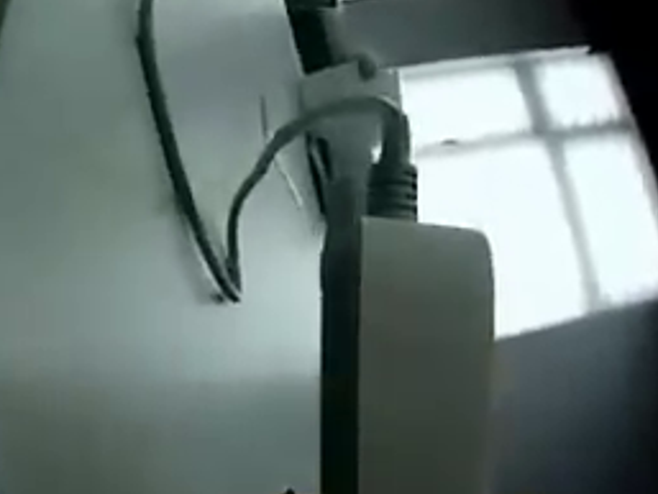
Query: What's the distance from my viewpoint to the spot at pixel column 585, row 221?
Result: 9 feet
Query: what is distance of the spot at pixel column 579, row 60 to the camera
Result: 10 feet
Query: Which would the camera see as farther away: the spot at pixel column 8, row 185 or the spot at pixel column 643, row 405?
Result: The spot at pixel column 643, row 405
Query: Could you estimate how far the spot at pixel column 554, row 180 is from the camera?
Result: 9 feet
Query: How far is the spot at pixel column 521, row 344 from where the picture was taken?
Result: 9 feet
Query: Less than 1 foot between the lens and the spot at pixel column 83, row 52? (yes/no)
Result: Yes
